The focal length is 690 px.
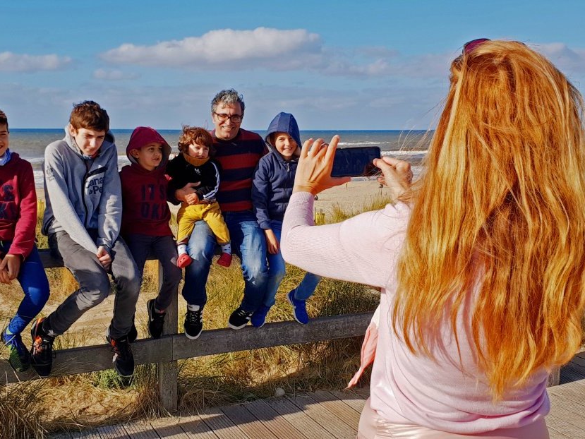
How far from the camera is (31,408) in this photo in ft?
10.9

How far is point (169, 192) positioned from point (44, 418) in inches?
52.5

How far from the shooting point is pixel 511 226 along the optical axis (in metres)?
1.32

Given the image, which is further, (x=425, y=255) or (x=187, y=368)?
(x=187, y=368)

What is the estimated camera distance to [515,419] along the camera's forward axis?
4.99 ft

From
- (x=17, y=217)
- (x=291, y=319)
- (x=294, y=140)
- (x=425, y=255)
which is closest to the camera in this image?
(x=425, y=255)

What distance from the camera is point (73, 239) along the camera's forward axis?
326 cm

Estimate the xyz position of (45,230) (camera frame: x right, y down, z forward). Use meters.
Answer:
(-1.21, 0.05, 3.36)

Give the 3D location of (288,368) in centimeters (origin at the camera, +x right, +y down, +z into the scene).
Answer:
(-3, 98, 454)

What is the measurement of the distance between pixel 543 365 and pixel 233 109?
283cm

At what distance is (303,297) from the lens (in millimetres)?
3956

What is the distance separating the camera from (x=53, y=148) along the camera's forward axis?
130 inches

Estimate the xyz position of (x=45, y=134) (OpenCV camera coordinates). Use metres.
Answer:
(-24.61, -8.47, 68.53)

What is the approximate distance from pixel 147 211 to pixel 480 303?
8.20ft

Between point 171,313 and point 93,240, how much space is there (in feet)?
1.81

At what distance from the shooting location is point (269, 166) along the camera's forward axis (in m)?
3.88

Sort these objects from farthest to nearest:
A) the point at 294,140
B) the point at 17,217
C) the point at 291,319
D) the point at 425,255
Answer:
the point at 291,319 → the point at 294,140 → the point at 17,217 → the point at 425,255

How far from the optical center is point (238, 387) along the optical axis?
410 cm

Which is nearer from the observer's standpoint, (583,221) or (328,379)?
(583,221)

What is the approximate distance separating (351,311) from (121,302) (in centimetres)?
193

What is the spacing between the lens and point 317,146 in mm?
1618

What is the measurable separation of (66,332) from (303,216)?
4320 millimetres

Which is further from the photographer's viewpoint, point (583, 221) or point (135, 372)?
point (135, 372)
